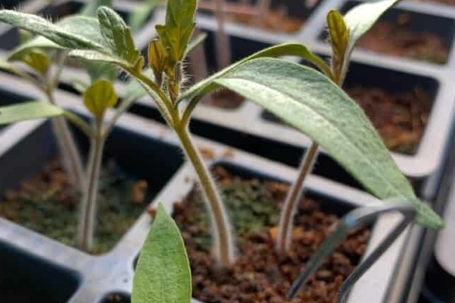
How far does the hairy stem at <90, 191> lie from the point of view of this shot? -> 175 mm
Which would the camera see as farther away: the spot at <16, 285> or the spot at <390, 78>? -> The spot at <390, 78>
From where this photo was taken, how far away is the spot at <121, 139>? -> 204 mm
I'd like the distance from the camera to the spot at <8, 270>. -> 174 mm
